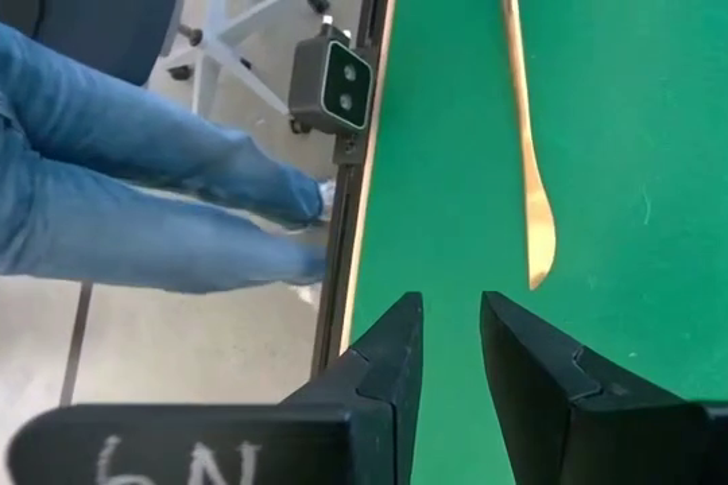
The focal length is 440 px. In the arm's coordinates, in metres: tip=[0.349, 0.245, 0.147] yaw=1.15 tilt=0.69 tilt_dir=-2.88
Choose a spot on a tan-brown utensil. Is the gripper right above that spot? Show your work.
Tan-brown utensil: pixel (537, 206)
Going straight down, the gripper lands at: (565, 314)
Gap right in the image ≈ -0.012 m
Gap up in the image ≈ 0.058 m
Image right, in the arm's axes = (cos(yaw), sin(yaw)) = (cos(1.15), sin(1.15)) = (0.408, 0.913)
Image up, in the arm's axes = (-sin(yaw), cos(yaw)) = (-0.913, 0.408)
Move = gap right × image right + gap up × image up = -0.012 × (0.408, 0.913) + 0.058 × (-0.913, 0.408) = (-0.058, 0.013) m
Target = tip + move = (0.349, 0.245) + (-0.058, 0.013) = (0.291, 0.258) m
Length of the move = √((-0.058)² + 0.013²) = 0.059 m
Lined up (within 0.02 m)? 0.059 ≥ 0.02, so no
